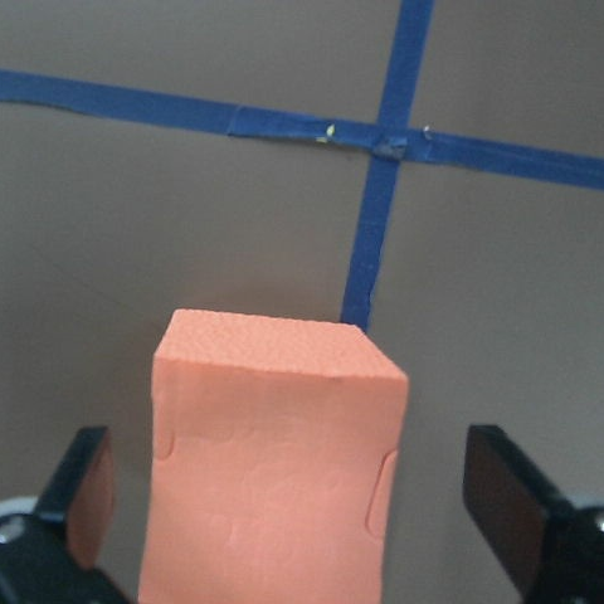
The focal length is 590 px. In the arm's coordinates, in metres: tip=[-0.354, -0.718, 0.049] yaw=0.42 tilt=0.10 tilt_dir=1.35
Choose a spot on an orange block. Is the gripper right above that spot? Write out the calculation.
Orange block: at (272, 467)
Where the gripper would land: (286, 442)
Offset right in the picture ~ -0.006 m
Offset up in the picture ~ 0.005 m (as if seen from straight overhead; perspective puts the point's pixel below the landing spot)
Picture right, in the arm's axes = (cos(yaw), sin(yaw)) = (cos(0.42), sin(0.42)) = (0.913, 0.408)
Picture up, in the arm's axes = (-sin(yaw), cos(yaw)) = (-0.408, 0.913)
Move = offset right * picture right + offset up * picture up = -0.006 * (0.913, 0.408) + 0.005 * (-0.408, 0.913) = (-0.008, 0.002) m
Target = tip + move = (-0.354, -0.718) + (-0.008, 0.002) = (-0.362, -0.716) m
Length of the move = sqrt((-0.008)**2 + 0.002**2) = 0.008 m
Lined up (within 0.02 m)? 0.008 < 0.02, so yes
